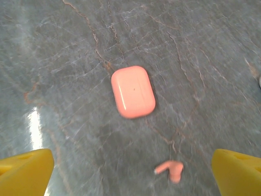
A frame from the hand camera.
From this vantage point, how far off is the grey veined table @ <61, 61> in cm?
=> 20 cm
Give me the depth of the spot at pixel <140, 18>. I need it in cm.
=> 23 cm
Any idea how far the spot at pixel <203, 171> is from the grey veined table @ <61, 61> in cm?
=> 22 cm
